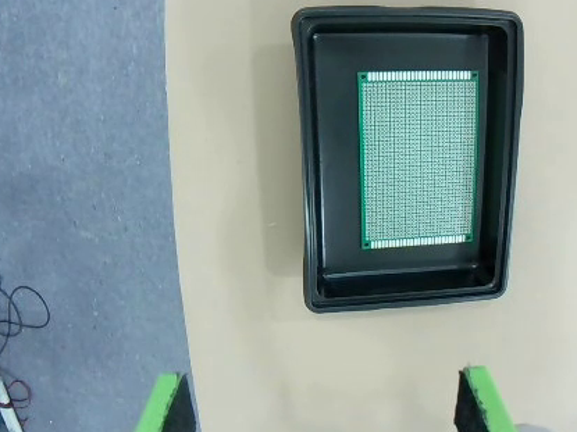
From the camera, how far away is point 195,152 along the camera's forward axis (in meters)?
0.322

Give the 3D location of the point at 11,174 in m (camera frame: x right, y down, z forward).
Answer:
(-0.753, -0.115, 1.215)

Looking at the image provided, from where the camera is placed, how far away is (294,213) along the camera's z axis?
0.335 m

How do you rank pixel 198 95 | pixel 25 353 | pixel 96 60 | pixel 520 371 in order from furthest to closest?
pixel 25 353 → pixel 96 60 → pixel 520 371 → pixel 198 95

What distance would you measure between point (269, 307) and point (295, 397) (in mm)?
87

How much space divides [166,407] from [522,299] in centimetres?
31.9

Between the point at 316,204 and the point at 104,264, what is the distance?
112.6 cm

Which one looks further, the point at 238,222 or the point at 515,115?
the point at 238,222

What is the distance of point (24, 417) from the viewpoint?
1.507 m

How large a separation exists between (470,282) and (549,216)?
8.2 centimetres

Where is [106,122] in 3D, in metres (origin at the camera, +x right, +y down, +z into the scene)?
(-0.451, -0.230, 1.169)

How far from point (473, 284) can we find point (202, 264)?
189 mm

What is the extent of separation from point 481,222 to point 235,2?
0.221 meters

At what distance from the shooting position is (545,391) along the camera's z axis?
38.7 cm

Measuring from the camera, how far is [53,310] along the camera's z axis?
1.351 metres

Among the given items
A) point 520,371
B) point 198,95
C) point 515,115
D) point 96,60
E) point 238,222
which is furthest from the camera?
point 96,60

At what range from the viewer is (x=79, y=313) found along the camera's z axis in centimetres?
135.2

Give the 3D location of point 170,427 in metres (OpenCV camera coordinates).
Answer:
(-0.032, 0.055, 0.121)

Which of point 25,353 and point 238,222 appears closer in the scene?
point 238,222

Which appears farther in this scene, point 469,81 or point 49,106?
point 49,106

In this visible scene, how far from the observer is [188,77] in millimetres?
306

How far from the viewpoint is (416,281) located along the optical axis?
0.335 m

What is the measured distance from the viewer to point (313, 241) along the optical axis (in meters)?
0.305
